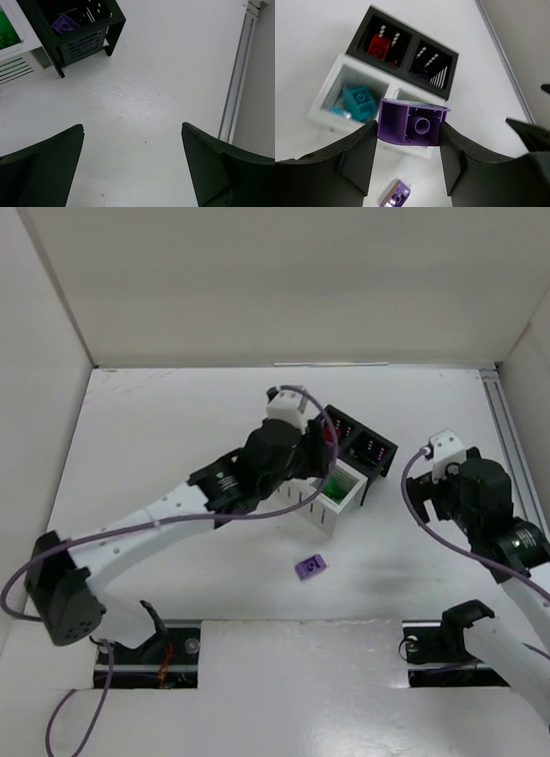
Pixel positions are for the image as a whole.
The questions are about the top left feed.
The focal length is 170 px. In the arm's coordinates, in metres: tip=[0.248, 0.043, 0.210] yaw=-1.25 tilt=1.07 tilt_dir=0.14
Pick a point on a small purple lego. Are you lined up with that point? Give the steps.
Small purple lego: pixel (65, 24)
Going straight down, the gripper lands at: (105, 130)
Gap right in the image ≈ -0.078 m
Gap up in the image ≈ 0.175 m
Image right, in the arm's axes = (cos(yaw), sin(yaw)) = (cos(-1.25), sin(-1.25)) = (0.315, -0.949)
Image up, in the arm's axes = (-sin(yaw), cos(yaw)) = (0.949, 0.315)
Move = gap right · image right + gap up · image up = -0.078 · (0.315, -0.949) + 0.175 · (0.949, 0.315) = (0.142, 0.129) m
Target = tip + move = (0.248, 0.043) + (0.142, 0.129) = (0.390, 0.172) m
Length of the move = √(0.142² + 0.129²) = 0.192 m
Lined up (within 0.02 m)? 0.192 ≥ 0.02, so no
